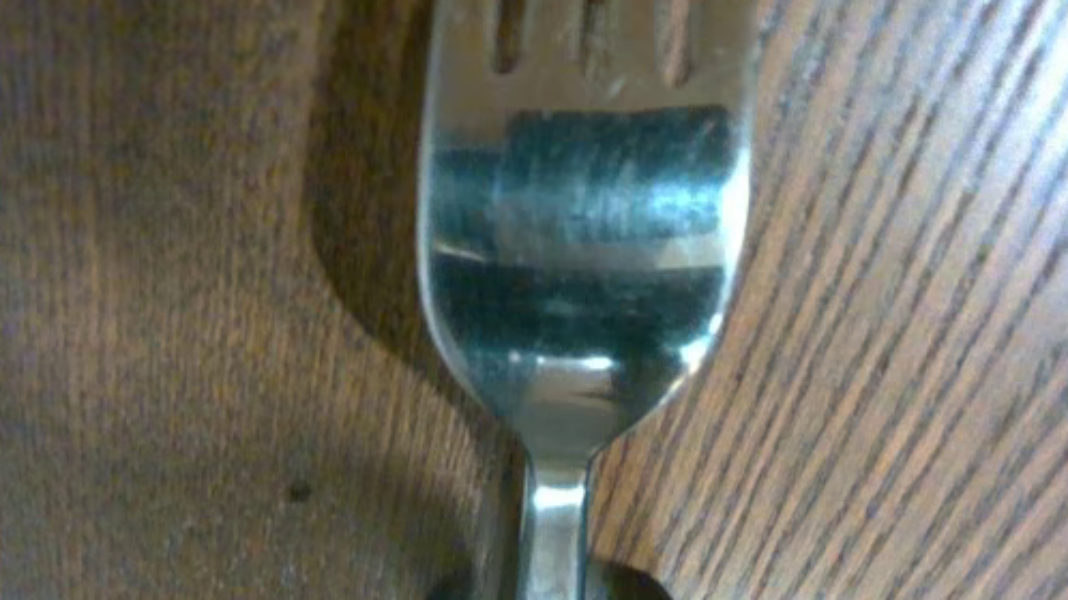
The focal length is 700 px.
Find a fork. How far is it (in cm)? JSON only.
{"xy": [586, 172], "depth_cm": 6.4}
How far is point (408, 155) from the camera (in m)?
0.071
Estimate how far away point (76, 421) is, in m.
0.085
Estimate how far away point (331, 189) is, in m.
0.073
